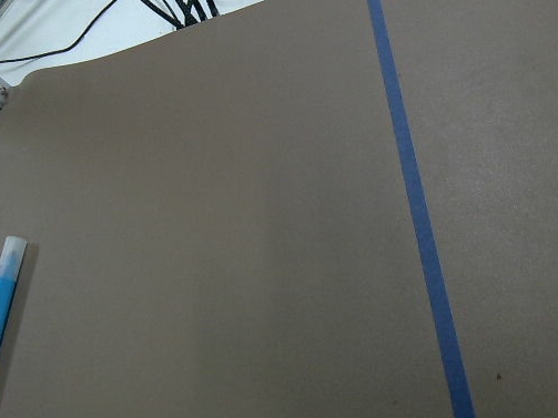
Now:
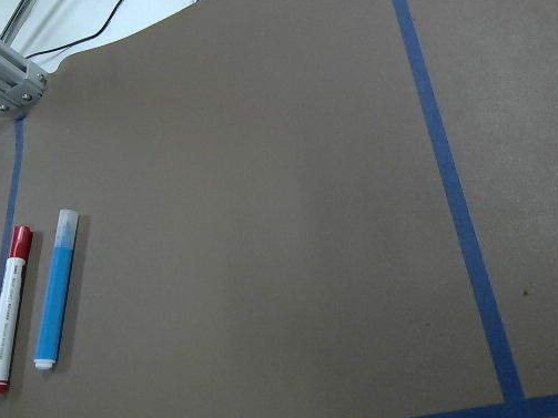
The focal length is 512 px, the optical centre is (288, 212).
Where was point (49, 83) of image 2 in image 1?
[10, 97]
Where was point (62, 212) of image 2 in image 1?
[9, 239]
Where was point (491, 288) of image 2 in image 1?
[464, 368]
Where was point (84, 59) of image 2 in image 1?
[51, 76]
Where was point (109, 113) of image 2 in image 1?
[72, 136]
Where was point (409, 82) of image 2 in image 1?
[390, 140]
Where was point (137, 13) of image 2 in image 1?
[112, 33]
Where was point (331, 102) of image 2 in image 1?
[308, 151]
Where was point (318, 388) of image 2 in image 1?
out of view
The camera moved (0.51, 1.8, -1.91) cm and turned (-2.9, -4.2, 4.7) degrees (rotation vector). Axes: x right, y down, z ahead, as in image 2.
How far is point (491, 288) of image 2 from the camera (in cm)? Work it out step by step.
Same point in image 1: (464, 368)
Lens distortion: small
With the camera's turn undone = (464, 368) rotated by (2.9, 4.2, -4.7) degrees = (516, 328)
Disparity in y = 328 - 288 = 40 px
Pixels from centre = 328 - 212 = 116 px
Depth = (focal length * move down - pixels from centre * move ahead) / disparity = (512 * 1.8 - 116 * (-1.91)) / 40 = (921.6 - (-221.56)) / 40 = 1143.16 / 40 = 28.6 cm
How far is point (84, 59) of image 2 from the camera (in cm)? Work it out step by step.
Same point in image 1: (51, 76)
Lens distortion: small
With the camera's turn undone = (51, 76) rotated by (2.9, 4.2, -4.7) degrees = (81, 71)
Disparity in y = 71 - 59 = 12 px
Pixels from centre = 71 - 212 = -141 px
Depth = (focal length * move down - pixels from centre * move ahead) / disparity = (512 * 1.8 - (-141) * (-1.91)) / 12 = (921.6 - 269.31) / 12 = 652.29 / 12 = 54.4 cm
